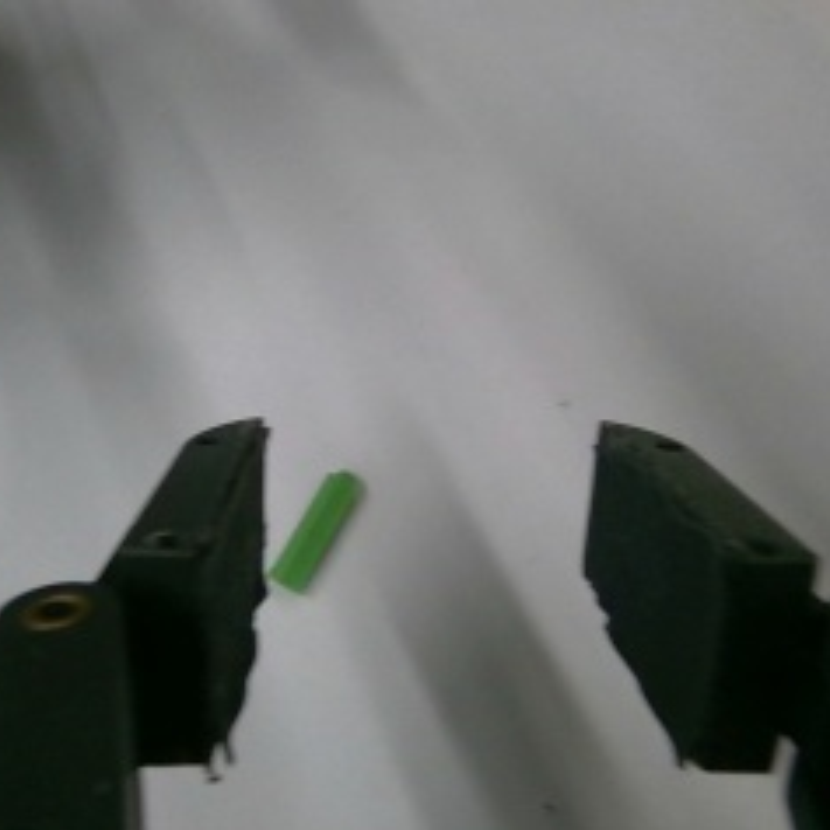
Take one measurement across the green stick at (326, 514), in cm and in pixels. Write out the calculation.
Actual size ~ 2.5 cm
Endpoints: (285, 585), (351, 473)
Size in the image = sqrt((351 - 285)**2 + (585 - 473)**2) = 130 px
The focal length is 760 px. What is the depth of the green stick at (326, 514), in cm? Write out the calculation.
Distance from the camera = focal length * actual size / size in the image = 760 * 2.5 / 130 = 14.6 cm
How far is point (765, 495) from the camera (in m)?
0.14
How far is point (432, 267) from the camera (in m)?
0.17
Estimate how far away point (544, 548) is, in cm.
14.3
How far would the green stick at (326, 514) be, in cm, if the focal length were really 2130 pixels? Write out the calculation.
Distance from the camera = focal length * actual size / size in the image = 2130 * 2.5 / 130 = 41.0 cm
